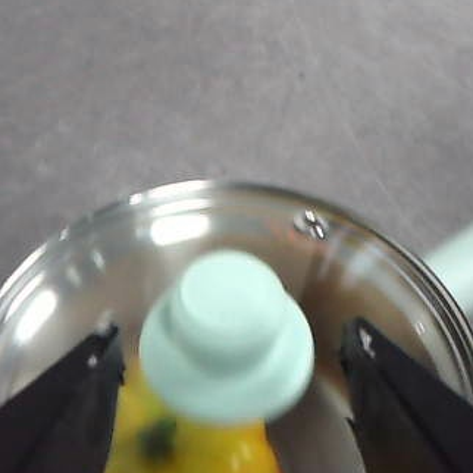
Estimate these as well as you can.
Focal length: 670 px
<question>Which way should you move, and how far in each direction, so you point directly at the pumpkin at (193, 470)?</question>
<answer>left: 14 mm; down: 95 mm</answer>
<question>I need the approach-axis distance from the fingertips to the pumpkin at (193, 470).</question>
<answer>59 mm</answer>
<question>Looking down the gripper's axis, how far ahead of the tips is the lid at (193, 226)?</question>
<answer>114 mm</answer>
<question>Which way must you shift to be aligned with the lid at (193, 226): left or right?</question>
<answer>left</answer>
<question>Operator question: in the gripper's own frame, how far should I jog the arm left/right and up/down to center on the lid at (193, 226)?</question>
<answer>left: 15 mm; down: 31 mm</answer>
